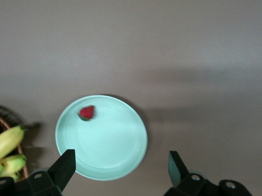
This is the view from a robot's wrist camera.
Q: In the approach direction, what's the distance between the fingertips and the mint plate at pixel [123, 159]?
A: 19.7 cm.
